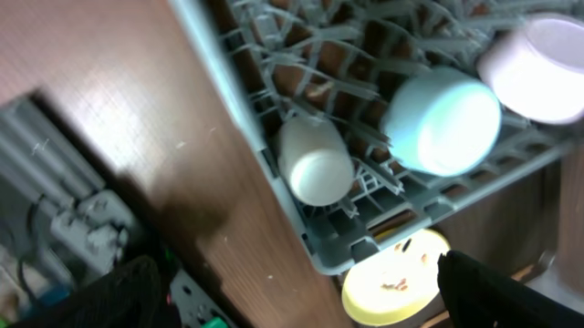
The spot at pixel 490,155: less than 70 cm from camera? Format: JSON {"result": true}
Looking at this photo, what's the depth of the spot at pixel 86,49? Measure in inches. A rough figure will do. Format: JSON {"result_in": 11}
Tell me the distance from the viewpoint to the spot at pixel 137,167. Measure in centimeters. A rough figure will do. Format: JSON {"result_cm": 32}
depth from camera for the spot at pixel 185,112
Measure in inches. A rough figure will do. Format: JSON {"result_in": 12}
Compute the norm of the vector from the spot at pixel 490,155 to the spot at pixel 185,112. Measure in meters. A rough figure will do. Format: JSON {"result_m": 0.37}
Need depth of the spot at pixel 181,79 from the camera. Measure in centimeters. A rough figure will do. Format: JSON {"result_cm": 30}
